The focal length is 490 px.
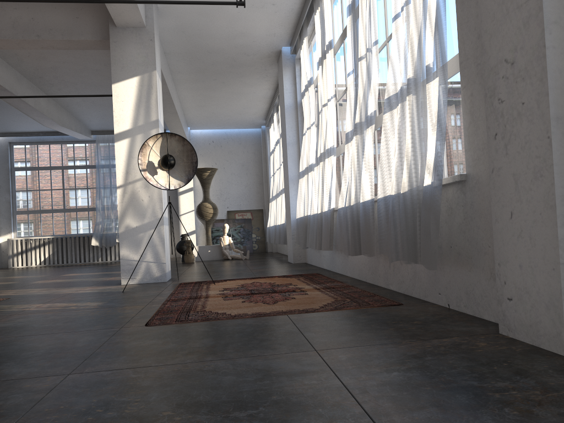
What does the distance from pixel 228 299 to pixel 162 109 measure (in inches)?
154

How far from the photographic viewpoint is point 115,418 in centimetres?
157

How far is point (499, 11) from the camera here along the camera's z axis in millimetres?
2315

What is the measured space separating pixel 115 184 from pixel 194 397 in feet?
47.0

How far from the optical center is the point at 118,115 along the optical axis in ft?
21.5

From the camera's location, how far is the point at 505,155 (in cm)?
233

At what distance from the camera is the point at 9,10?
652cm

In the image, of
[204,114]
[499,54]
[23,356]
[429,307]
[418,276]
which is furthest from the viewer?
[204,114]

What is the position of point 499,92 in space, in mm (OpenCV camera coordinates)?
(947, -625, 2345)

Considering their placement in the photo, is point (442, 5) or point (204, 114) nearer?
point (442, 5)

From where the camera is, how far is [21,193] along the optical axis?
574 inches

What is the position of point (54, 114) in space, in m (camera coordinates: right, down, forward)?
(-5.82, -2.51, 11.41)

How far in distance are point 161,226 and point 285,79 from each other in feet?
13.1

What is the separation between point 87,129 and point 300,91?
8.16 meters

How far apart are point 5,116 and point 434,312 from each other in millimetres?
13081

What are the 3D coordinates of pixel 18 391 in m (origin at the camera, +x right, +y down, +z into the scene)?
(-1.12, 0.67, 1.91)

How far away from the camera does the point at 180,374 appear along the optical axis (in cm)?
203

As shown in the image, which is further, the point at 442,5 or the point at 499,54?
the point at 442,5

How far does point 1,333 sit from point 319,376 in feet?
8.19

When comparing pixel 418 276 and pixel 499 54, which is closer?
pixel 499 54

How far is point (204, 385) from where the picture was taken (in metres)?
1.87

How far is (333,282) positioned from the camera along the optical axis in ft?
17.1

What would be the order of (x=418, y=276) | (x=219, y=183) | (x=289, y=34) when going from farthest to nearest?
1. (x=219, y=183)
2. (x=289, y=34)
3. (x=418, y=276)
